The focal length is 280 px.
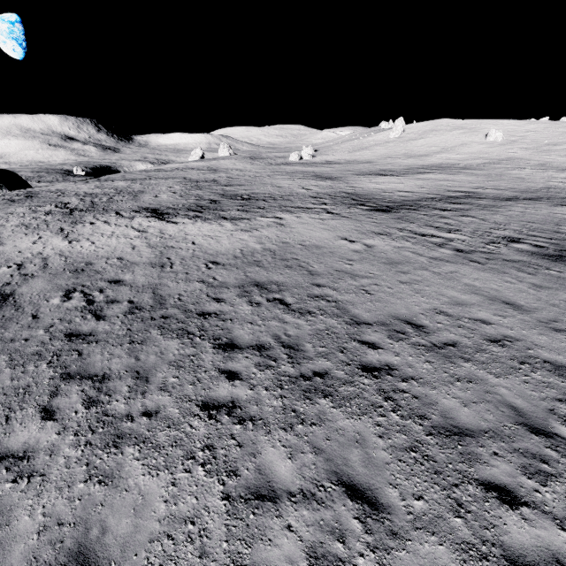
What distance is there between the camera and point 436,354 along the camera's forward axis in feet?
26.1

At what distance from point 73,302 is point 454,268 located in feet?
53.6

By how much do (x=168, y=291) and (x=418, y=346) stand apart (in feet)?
31.1

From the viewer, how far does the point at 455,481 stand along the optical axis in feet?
16.4

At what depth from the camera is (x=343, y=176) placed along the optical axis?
149ft

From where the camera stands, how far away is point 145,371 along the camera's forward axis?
7.57m

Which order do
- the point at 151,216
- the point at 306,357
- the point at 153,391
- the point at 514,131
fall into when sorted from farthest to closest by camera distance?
the point at 514,131, the point at 151,216, the point at 306,357, the point at 153,391

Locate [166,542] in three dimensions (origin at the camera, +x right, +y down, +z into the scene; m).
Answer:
(-1.77, 3.94, 4.30)

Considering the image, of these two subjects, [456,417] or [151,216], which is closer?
[456,417]

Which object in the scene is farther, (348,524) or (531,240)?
(531,240)

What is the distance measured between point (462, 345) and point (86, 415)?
9.94 metres

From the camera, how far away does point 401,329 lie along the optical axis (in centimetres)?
902

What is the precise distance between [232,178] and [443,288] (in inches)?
1739

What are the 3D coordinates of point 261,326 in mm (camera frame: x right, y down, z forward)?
(-713, 1441, 9312)

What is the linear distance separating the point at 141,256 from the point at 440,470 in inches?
611

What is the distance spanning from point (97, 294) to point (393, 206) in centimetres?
2381

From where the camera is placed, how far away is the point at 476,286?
11562 millimetres

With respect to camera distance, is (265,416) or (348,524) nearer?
(348,524)

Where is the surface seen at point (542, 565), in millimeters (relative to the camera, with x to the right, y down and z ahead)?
(3654, 3978, 3984)

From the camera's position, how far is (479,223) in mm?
20078

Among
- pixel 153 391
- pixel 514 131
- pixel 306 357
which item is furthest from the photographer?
pixel 514 131

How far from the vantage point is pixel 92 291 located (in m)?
11.9

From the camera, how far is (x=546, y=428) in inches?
231
